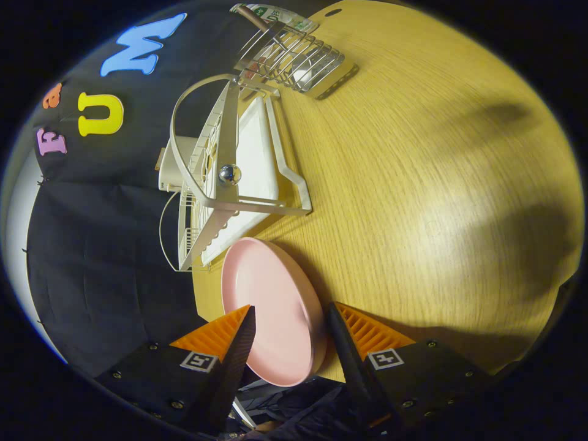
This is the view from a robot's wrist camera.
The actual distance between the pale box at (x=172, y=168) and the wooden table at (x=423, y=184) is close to 644 mm.
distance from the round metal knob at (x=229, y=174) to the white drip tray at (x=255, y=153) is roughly 144 mm
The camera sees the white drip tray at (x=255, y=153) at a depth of 256 mm.
